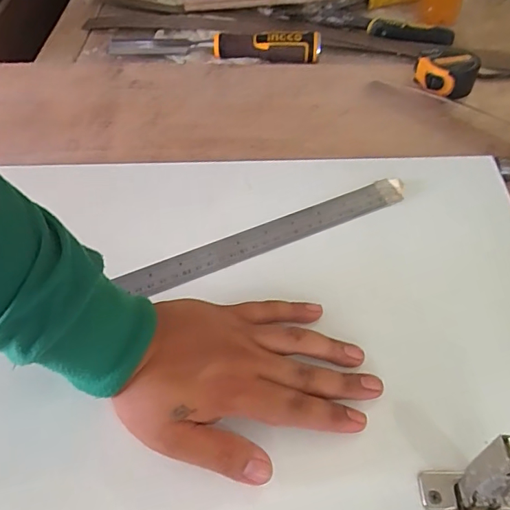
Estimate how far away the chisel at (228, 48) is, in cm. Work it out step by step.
Opposite edges: (108, 46), (322, 48)
Physical size across the view: about 27.5 cm
Size in the image = sqrt((322 - 108)^2 + (48 - 46)^2) = 214 px
Focal length: about 470 px
Distance = focal length * physical size / size in the image = 470 * 27.5 / 214 = 60.4 cm
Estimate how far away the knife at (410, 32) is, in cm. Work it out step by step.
Opposite edges: (367, 27), (454, 38)
Physical size across the view: about 11.6 cm
Size in the image = sqrt((454 - 367)^2 + (38 - 27)^2) = 88 px
Distance = focal length * physical size / size in the image = 470 * 11.6 / 88 = 62.0 cm
